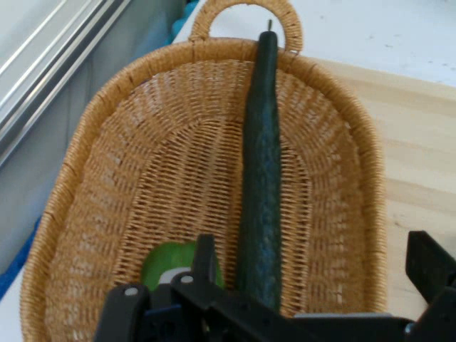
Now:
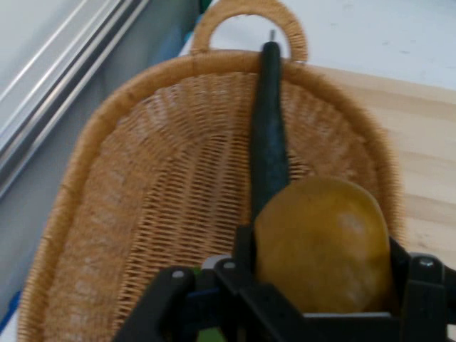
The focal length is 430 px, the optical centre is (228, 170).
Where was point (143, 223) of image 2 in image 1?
[138, 202]
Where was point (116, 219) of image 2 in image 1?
[113, 198]
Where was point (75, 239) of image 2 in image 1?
[74, 215]
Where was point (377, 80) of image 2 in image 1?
[363, 72]
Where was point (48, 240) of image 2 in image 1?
[51, 215]
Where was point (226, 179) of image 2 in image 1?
[219, 162]
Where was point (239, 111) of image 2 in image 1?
[232, 98]
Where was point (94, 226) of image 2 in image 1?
[92, 203]
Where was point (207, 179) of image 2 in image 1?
[200, 162]
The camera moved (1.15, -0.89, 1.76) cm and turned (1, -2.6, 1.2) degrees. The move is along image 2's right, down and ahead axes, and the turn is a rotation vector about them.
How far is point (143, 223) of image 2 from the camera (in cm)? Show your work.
In image 1: (138, 202)
Lens distortion: small
Corrected for the turn = (138, 202) rotated by (-1, 2.6, -1.2) degrees = (159, 211)
Disparity in x = 159 - 143 = 16 px
Pixels from centre = 159 - 228 = -69 px
Depth = (focal length × move right - pixels from centre × move ahead) / disparity = (430 × 1.15 - (-69) × 1.76) / 16 = (494.5 - (-121.44)) / 16 = 615.94 / 16 = 38.5 cm
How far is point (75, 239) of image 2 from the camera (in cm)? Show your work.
In image 1: (74, 215)
Lens distortion: small
Corrected for the turn = (74, 215) rotated by (-1, 2.6, -1.2) degrees = (96, 225)
Disparity in x = 96 - 75 = 21 px
Pixels from centre = 96 - 228 = -132 px
Depth = (focal length × move right - pixels from centre × move ahead) / disparity = (430 × 1.15 - (-132) × 1.76) / 21 = (494.5 - (-232.32)) / 21 = 726.82 / 21 = 34.6 cm
